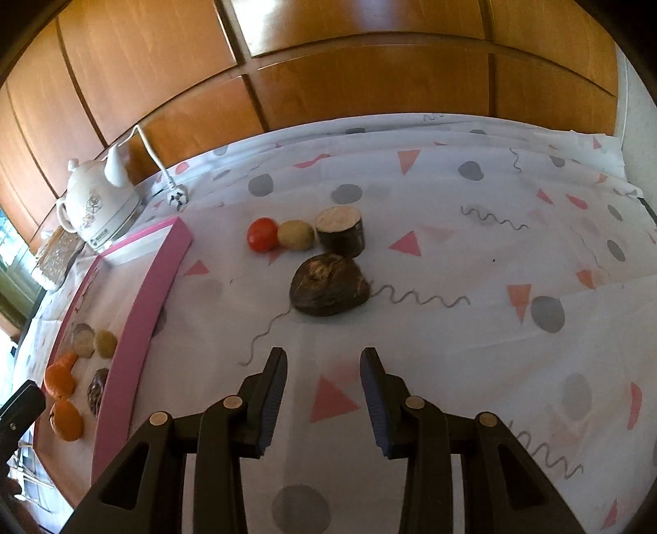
Operator: Tell me which of point (336, 465) and point (412, 89) sits nearer to the lens.
Robot: point (336, 465)
Operator: Tell me which of point (343, 140) and point (106, 309) sits nearer to the lens.
Robot: point (106, 309)
Operator: For this image, determine the depth of point (403, 175).
Robot: 23 centimetres
Operator: Is point (323, 224) less than 30 centimetres out from the lens?
Robot: yep
Operator: What depth would a depth sensor at the camera report for point (326, 291)?
Robot: 14 centimetres
